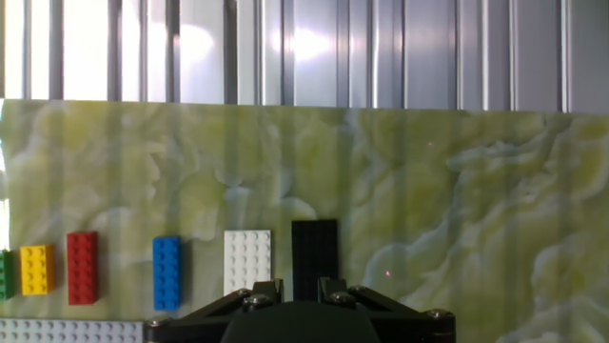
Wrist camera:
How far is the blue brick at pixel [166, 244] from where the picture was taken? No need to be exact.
11 inches

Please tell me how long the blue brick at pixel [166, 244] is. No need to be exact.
2 inches

